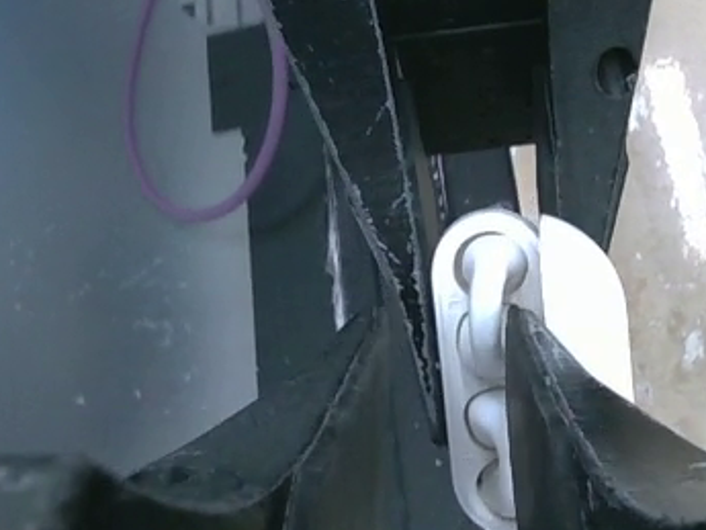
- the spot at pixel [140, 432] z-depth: 44 cm.
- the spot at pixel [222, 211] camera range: 44 cm.
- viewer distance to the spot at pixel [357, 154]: 16 cm.
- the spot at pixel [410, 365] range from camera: 42 cm.
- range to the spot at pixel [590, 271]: 14 cm.
